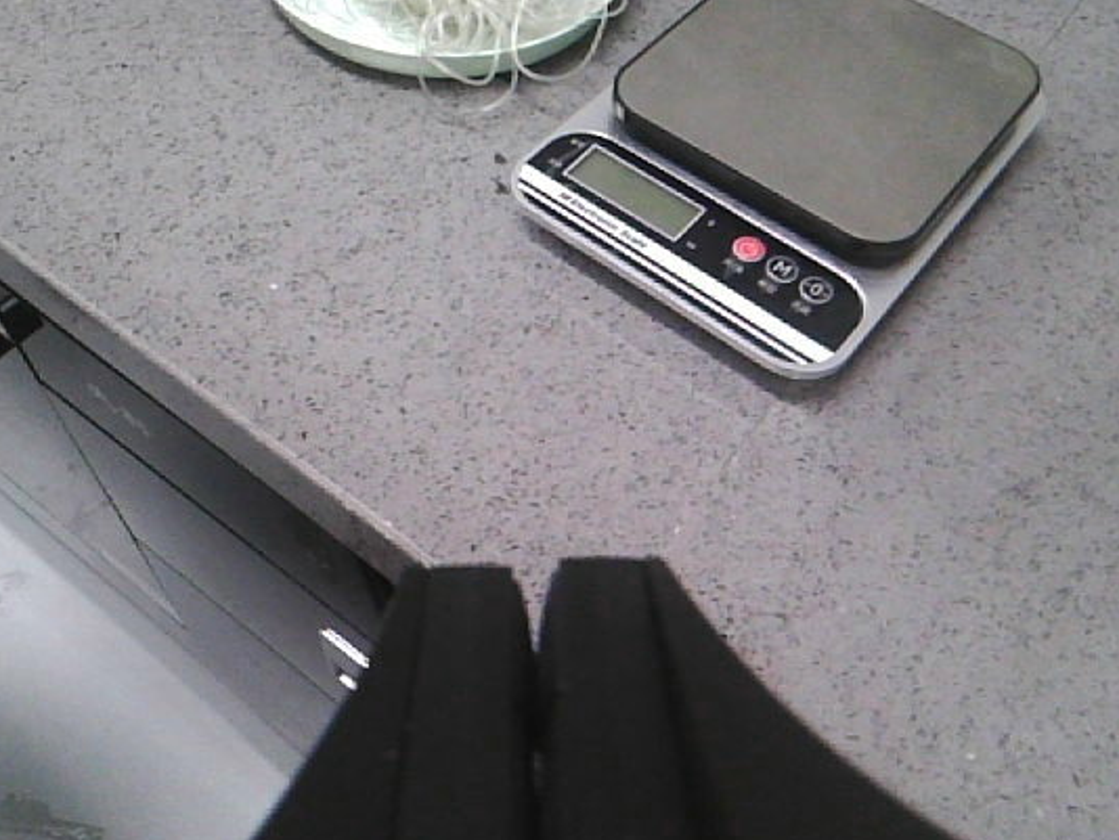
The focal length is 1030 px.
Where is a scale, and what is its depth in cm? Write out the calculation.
Position in the image: (780, 162)
Opposite edges: (658, 39), (929, 257)
Size in the image = √((929 − 658)² + (257 − 39)²) = 348 px
Actual size ≈ 14.1 cm
Depth = focal length × actual size / size in the image = 1030 × 14.1 / 348 = 41.7 cm
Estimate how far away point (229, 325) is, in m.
0.385
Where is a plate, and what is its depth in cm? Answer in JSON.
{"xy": [346, 28], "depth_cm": 46.9}
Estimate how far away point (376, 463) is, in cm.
35.4
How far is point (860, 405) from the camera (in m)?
0.377
